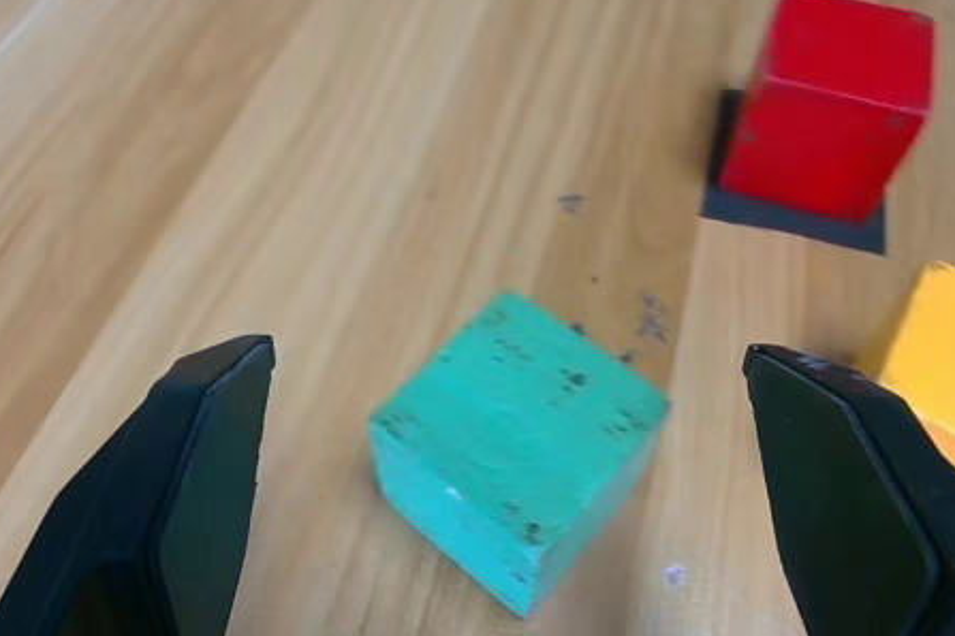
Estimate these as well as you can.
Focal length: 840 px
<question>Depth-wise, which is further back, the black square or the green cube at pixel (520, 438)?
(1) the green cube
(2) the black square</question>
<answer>2</answer>
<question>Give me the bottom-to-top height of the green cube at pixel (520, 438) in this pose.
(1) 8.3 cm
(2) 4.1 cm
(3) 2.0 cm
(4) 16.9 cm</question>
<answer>2</answer>
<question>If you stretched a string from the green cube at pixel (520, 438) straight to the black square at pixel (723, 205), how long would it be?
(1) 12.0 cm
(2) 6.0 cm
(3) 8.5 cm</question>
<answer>1</answer>
